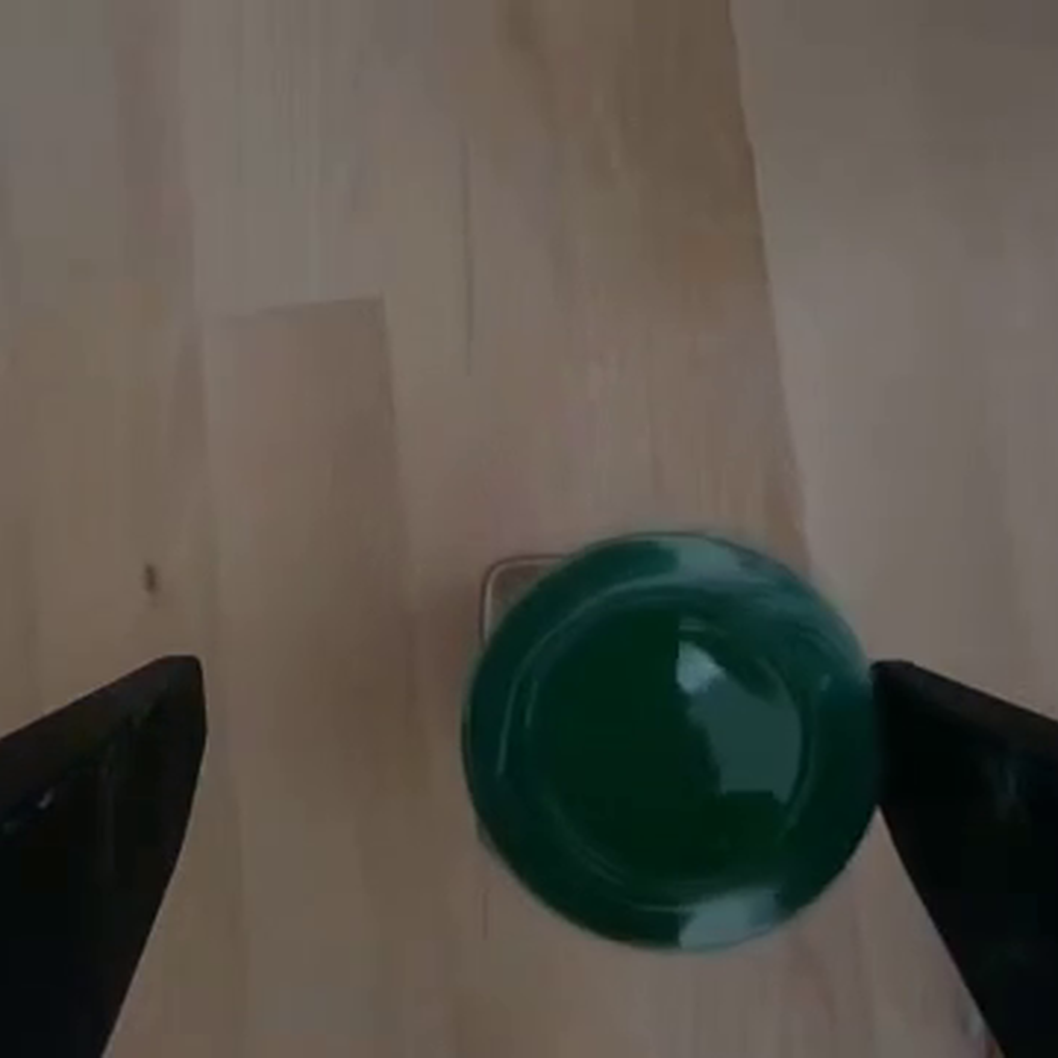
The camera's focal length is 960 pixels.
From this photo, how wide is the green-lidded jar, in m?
0.042m

